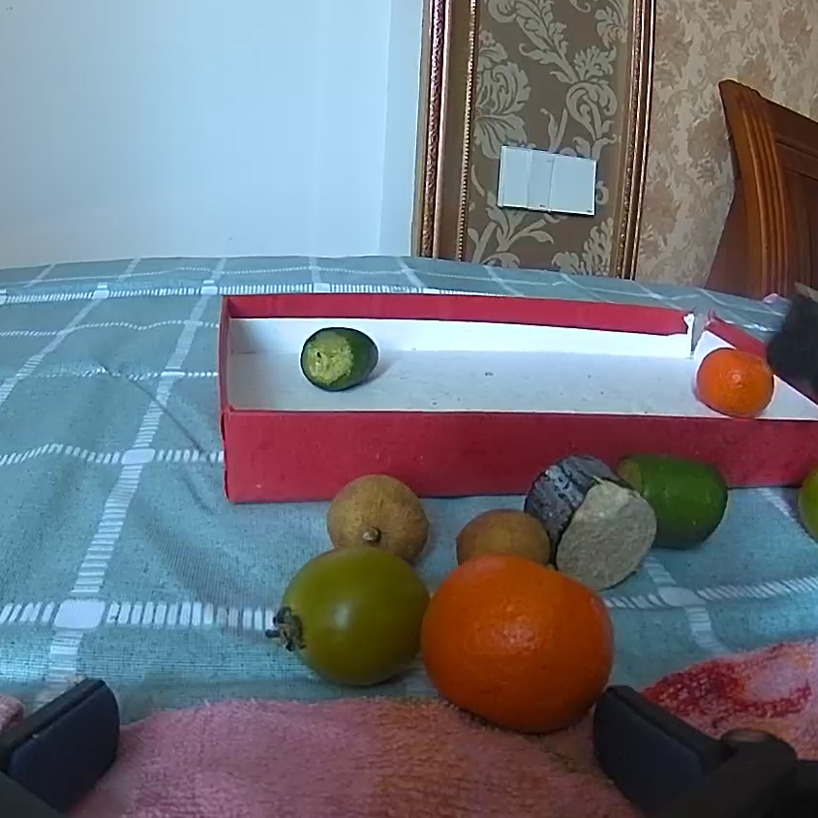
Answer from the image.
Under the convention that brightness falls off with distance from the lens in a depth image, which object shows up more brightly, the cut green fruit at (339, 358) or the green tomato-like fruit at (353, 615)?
the green tomato-like fruit
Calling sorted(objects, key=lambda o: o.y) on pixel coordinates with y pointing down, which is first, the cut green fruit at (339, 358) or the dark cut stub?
the cut green fruit
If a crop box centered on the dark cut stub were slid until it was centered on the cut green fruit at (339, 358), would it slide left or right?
left
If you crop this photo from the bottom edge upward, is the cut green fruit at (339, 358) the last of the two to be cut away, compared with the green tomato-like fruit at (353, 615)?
yes
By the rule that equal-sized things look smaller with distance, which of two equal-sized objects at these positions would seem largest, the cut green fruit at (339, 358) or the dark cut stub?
the dark cut stub
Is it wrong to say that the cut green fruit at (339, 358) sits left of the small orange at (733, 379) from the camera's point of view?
no
